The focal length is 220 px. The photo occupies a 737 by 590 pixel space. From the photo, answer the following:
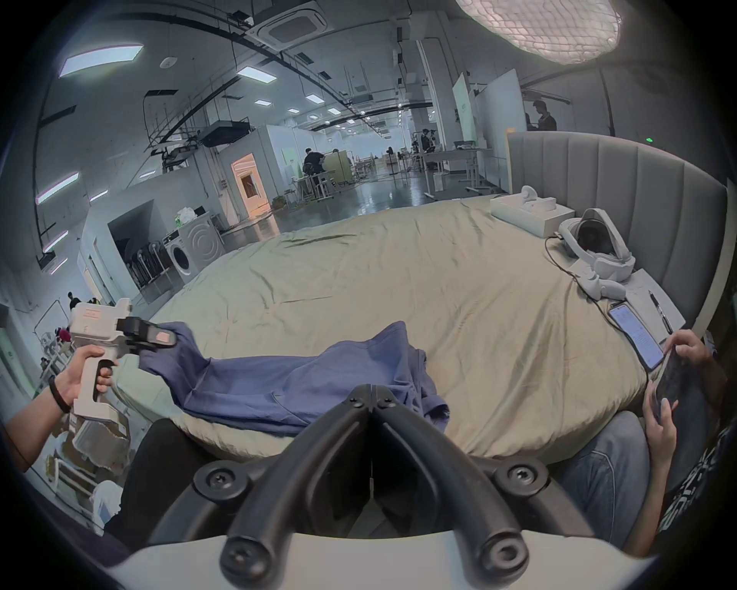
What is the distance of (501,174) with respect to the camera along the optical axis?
276.9cm

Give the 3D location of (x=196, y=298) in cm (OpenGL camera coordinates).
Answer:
(-76.7, -1.5, -78.2)

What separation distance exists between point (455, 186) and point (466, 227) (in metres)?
3.758

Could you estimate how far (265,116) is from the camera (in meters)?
5.112

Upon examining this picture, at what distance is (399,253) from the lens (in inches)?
25.27

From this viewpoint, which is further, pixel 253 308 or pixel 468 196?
pixel 468 196

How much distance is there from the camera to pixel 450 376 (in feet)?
0.944

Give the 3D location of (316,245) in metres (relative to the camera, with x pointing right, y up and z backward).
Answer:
(-0.218, 0.208, -0.883)

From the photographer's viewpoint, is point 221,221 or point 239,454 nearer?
point 239,454

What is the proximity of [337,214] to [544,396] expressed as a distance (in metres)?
3.907

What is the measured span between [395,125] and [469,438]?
7515 mm

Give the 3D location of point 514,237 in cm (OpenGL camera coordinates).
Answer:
(45.7, 18.0, -57.4)

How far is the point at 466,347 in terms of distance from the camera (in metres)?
0.322

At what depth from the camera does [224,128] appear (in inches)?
169.70

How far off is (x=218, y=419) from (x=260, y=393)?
0.103 metres

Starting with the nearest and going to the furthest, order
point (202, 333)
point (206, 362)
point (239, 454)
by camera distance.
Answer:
1. point (239, 454)
2. point (206, 362)
3. point (202, 333)

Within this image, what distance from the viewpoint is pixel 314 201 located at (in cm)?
562.3

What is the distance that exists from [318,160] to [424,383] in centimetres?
705.8

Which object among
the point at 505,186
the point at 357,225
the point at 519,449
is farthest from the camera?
the point at 505,186

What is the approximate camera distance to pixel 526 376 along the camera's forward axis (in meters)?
0.246

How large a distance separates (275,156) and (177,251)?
5.242 metres

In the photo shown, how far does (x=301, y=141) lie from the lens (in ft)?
19.246
